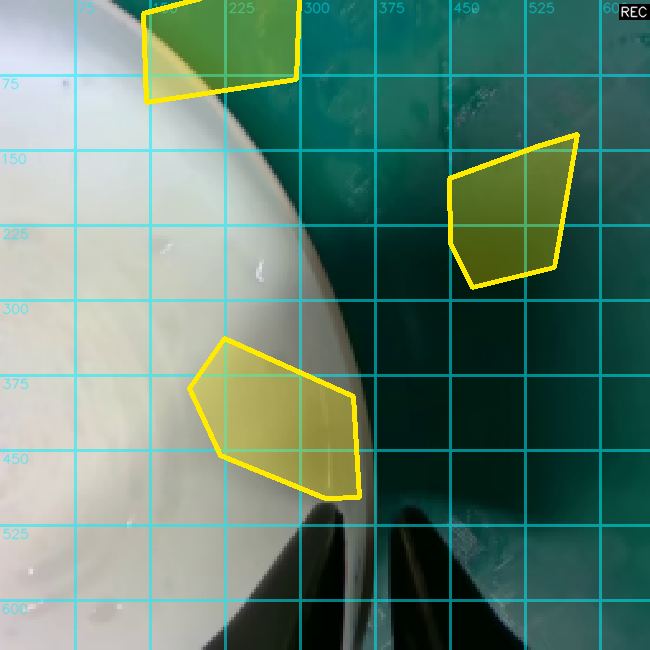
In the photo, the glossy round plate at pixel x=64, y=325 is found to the left of the gripper.
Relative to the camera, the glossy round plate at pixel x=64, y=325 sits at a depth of 11.8 centimeters.
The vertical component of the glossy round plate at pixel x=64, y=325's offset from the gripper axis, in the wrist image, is 2.2 centimeters up.
